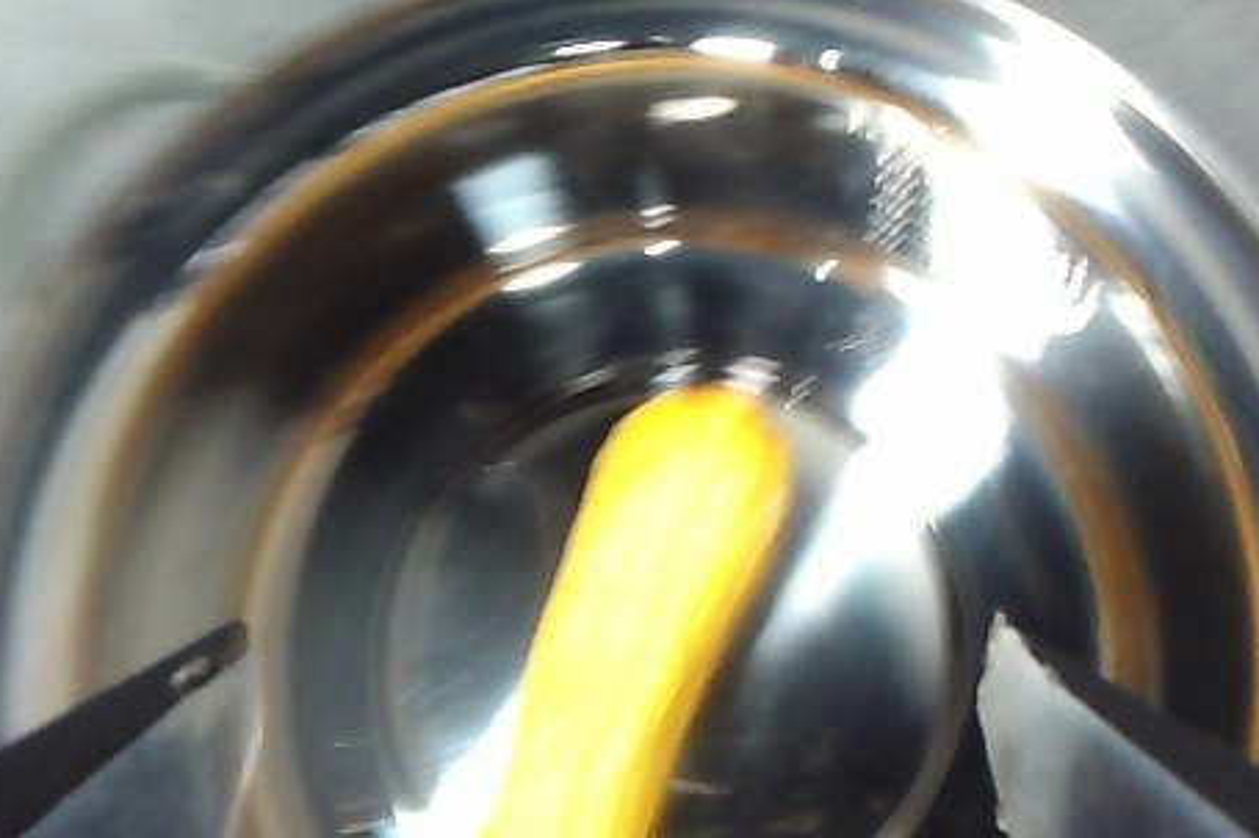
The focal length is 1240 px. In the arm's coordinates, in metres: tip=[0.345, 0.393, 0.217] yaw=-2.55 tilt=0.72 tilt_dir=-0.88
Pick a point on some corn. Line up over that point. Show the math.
Corn: pixel (671, 543)
Where the gripper would land: (665, 745)
Offset right in the image ≈ 0.002 m
Offset up in the image ≈ 0.039 m
Image right, in the arm's axes = (cos(yaw), sin(yaw)) = (cos(-2.55), sin(-2.55)) = (-0.830, -0.558)
Image up, in the arm's axes = (-sin(yaw), cos(yaw)) = (0.558, -0.830)
Move = offset right × image right + offset up × image up = 0.002 × (-0.830, -0.558) + 0.039 × (0.558, -0.830) = (0.020, -0.033) m
New position = tip + move = (0.345, 0.393) + (0.020, -0.033) = (0.365, 0.360) m
Distance to move = √(0.020² + (-0.033)²) = 0.039 m
Already lined up (within 0.02 m)? 0.039 ≥ 0.02, so no
